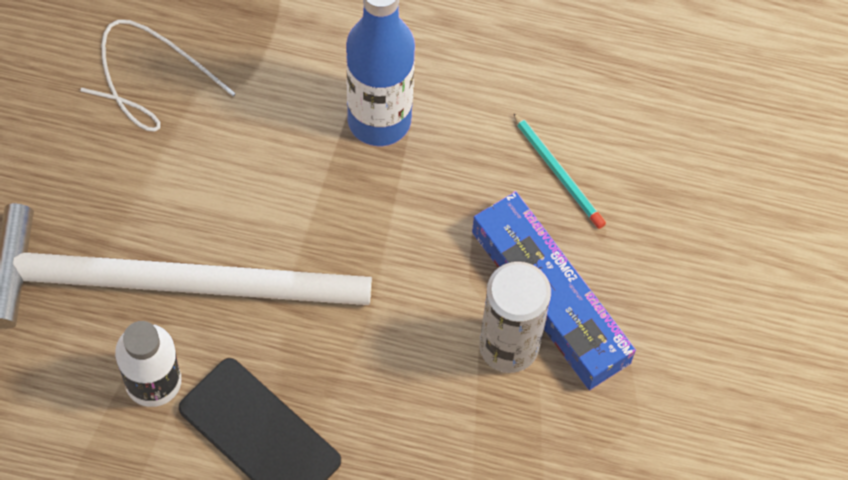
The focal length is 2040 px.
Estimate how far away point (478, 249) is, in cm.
184.8
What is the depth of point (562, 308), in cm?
178.7
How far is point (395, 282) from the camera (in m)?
1.833
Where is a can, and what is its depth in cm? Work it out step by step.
Pixel: (514, 317)
Edge pixels: (484, 311), (544, 323)
Span in the image = √((544 − 484)² + (323 − 311)²) = 61 px
True span ≈ 5.1 cm
Depth = focal length × true span / span in the image = 2040 × 5.1 / 61 = 170.6 cm
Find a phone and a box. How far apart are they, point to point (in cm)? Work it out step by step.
Phone: at (256, 427), depth ≈ 176.6 cm
Box: at (570, 297), depth ≈ 179.2 cm
Gap across the image ≈ 29.6 cm
Depth gap = 179.2 − 176.6 = 2.6 cm
Straight-line distance = √(gap across the image² + depth gap²) = √(29.6² + 2.6²) = 29.7 cm
